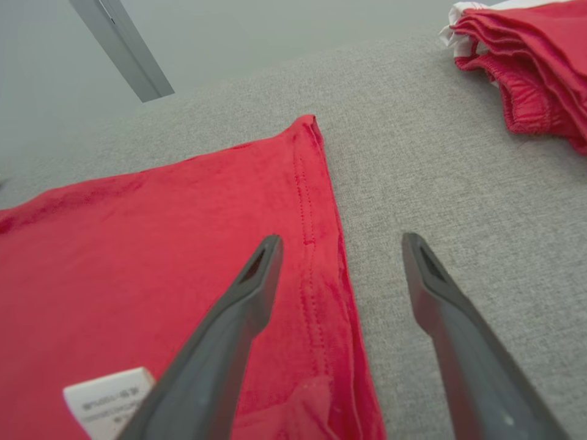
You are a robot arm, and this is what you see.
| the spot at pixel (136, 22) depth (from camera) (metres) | 0.536 |
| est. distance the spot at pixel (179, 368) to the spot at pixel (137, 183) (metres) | 0.172 |
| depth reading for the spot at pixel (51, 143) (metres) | 0.319 |
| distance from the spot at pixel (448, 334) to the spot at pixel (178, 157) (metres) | 0.211 |
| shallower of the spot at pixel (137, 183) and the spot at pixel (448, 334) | spot at pixel (448, 334) |
